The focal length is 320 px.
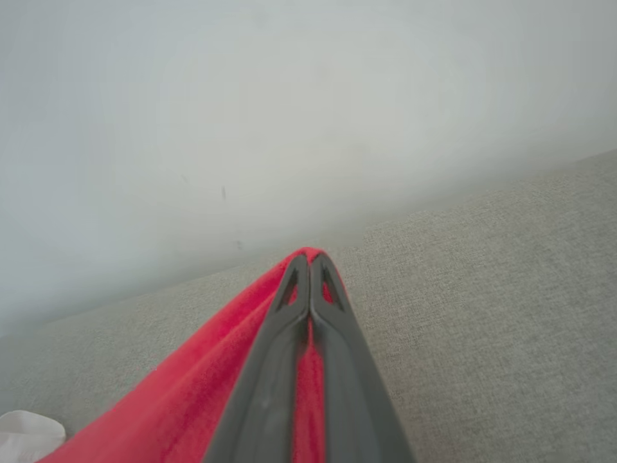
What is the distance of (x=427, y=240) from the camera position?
240 mm

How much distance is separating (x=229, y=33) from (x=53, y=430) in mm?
359

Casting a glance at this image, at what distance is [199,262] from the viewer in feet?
1.552

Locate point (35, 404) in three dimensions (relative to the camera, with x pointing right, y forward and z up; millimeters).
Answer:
(-243, 266, -153)

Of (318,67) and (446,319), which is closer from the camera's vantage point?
(446,319)

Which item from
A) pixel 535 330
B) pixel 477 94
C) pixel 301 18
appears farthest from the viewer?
pixel 477 94

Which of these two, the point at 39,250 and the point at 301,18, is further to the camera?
the point at 39,250

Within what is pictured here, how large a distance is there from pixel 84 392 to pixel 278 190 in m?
0.278

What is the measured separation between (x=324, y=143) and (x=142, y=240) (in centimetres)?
28.4

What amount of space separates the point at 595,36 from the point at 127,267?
2.047ft

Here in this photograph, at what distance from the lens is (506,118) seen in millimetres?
342

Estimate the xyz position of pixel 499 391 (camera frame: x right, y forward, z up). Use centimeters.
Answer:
(9.5, 14.5, -7.9)

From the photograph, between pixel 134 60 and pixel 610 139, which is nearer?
pixel 134 60

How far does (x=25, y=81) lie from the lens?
0.311 m

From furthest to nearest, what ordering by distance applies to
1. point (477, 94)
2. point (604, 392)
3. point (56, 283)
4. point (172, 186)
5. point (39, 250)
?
point (56, 283) → point (39, 250) → point (172, 186) → point (477, 94) → point (604, 392)

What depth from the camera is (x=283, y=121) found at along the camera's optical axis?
1.127ft

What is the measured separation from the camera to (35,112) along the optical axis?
12.95 inches

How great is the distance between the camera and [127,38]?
29.2 cm

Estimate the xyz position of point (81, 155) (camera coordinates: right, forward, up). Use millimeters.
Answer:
(-252, 361, 84)

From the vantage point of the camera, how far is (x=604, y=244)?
0.596ft

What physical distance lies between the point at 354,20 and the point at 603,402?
0.322 meters

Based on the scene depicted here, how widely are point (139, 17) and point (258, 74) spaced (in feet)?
0.352

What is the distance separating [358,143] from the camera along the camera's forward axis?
359mm
